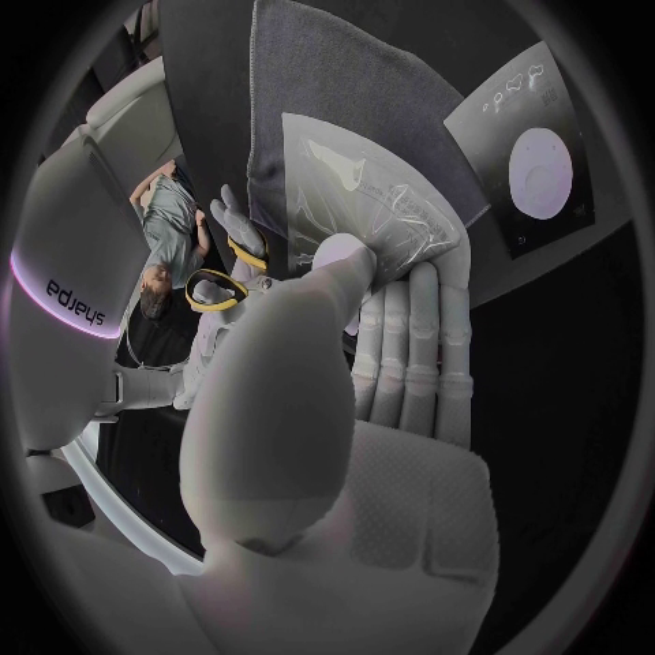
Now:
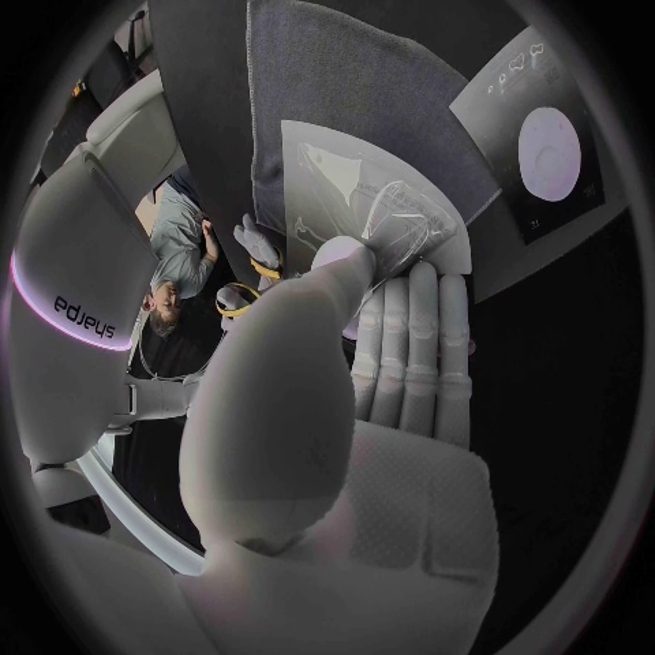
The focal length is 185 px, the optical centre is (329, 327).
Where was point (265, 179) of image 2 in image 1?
[260, 177]
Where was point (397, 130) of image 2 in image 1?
[392, 140]
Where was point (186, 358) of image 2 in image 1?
[173, 349]
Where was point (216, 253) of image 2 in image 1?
[207, 245]
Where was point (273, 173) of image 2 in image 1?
[269, 172]
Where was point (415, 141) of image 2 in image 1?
[409, 152]
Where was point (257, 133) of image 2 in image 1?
[255, 130]
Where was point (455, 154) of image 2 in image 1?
[446, 168]
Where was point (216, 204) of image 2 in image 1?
[210, 196]
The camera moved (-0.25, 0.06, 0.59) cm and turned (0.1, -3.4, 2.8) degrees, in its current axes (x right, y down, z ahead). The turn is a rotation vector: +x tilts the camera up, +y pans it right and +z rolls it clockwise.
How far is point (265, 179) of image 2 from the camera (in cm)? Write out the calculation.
Same point in image 1: (260, 177)
Lens distortion: too large to triangulate
Estimated depth ≈ 24.2 cm
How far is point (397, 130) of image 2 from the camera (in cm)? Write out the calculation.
Same point in image 1: (392, 140)
Lens distortion: too large to triangulate
Estimated depth ≈ 13.8 cm
